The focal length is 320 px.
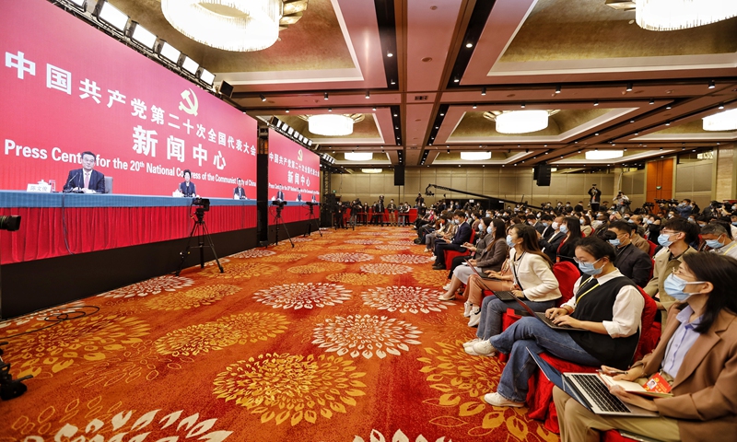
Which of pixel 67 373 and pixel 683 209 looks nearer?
pixel 67 373

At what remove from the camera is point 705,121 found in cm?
952

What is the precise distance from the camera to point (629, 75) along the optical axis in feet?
21.0

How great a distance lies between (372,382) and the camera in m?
2.29

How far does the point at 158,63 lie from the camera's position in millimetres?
5074

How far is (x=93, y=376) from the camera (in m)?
2.30

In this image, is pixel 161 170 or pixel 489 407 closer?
pixel 489 407

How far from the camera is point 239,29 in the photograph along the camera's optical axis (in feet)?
14.0

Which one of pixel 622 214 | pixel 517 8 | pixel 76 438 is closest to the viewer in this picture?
pixel 76 438

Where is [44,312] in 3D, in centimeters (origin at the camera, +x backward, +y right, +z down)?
(-350, -351, 99)

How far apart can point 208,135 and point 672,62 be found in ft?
29.5

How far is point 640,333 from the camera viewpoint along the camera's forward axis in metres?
1.79

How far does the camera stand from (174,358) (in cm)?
258

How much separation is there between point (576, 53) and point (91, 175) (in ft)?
27.6

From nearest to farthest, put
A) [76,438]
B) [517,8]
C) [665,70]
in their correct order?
[76,438], [517,8], [665,70]

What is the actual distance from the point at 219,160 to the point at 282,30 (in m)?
2.81

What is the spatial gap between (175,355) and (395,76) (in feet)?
20.1

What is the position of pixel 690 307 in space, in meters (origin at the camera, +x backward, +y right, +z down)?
(-1.37, 1.37, 0.37)

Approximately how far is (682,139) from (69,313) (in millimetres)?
19085

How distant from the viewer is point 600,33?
19.4 feet

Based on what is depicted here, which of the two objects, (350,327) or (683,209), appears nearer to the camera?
(350,327)

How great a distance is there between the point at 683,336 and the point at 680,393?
0.25 m

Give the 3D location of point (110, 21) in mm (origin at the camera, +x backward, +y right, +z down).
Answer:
(-4145, -3316, -2559)
